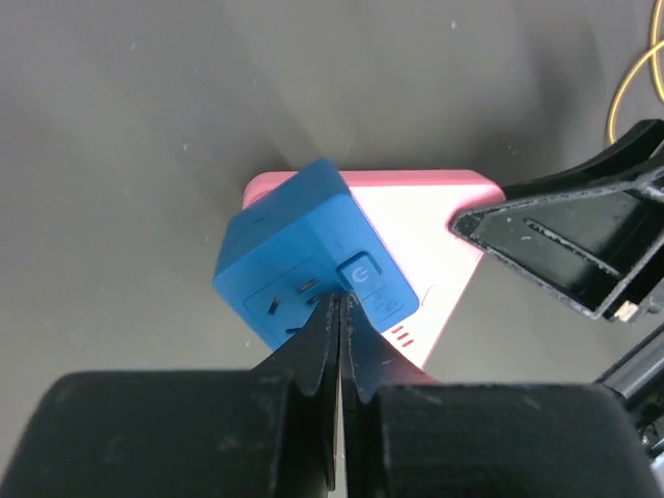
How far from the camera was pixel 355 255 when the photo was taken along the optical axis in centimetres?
13.9

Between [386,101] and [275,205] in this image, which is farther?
[386,101]

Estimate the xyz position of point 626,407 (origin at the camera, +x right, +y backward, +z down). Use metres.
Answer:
(0.276, -0.383, 0.151)

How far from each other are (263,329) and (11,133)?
0.475 feet

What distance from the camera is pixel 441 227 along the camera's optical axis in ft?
0.684

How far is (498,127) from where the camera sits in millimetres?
252

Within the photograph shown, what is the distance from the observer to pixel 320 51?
207 mm

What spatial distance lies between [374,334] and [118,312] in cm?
16.8

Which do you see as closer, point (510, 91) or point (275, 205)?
point (275, 205)

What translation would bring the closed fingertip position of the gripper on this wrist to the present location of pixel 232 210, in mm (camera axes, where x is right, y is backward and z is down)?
(-57, -67, -40)

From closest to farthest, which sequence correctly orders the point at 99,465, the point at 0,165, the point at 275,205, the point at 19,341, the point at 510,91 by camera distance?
the point at 99,465
the point at 275,205
the point at 0,165
the point at 19,341
the point at 510,91

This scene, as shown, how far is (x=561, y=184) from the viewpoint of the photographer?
200 millimetres

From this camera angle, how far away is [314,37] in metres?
0.204

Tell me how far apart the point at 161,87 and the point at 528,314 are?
11.32 inches

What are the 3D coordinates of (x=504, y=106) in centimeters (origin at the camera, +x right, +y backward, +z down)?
(10.4, -24.9, -8.9)

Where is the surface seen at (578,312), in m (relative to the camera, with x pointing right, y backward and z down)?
(0.196, -0.327, 0.051)

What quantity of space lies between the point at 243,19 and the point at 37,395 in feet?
0.721

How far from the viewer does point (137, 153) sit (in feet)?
0.636

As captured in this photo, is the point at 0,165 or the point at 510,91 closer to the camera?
the point at 0,165

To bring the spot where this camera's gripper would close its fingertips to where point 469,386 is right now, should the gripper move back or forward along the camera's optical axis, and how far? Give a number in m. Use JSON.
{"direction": "back", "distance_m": 0.116}

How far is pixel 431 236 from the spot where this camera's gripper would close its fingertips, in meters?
0.081

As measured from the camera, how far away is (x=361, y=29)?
21.0cm

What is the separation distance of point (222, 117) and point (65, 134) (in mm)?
70

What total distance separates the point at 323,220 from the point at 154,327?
0.459 ft

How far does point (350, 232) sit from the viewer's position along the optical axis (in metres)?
0.136

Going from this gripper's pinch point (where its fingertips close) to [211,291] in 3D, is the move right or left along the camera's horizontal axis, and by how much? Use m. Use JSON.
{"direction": "left", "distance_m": 0.071}

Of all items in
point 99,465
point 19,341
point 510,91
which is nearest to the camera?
point 99,465
